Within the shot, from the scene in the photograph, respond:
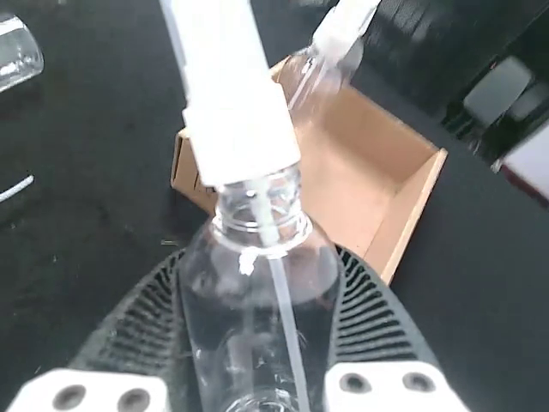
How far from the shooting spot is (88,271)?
9.10 inches

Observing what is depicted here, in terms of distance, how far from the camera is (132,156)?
28.5 cm

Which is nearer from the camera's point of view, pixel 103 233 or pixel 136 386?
pixel 136 386

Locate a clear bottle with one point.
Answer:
(257,323)

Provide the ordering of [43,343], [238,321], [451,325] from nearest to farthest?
[238,321], [43,343], [451,325]

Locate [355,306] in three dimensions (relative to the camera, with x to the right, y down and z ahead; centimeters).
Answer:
(2.2, 2.7, 9.9)

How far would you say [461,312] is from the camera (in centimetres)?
29.4

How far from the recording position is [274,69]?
31.8 centimetres

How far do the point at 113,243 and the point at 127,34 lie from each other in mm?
211

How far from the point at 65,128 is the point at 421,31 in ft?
1.72

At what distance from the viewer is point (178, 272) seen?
111 mm

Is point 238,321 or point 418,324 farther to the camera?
point 418,324

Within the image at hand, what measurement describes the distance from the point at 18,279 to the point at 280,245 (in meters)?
0.19

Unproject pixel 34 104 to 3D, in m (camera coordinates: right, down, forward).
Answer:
(-0.171, -0.071, 0.285)

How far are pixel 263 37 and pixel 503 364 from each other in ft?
1.21

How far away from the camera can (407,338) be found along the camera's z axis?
87 millimetres

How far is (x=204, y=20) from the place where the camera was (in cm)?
7.8

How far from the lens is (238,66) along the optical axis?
3.07 inches

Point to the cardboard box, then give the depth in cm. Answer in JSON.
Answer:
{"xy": [370, 172], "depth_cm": 35.7}
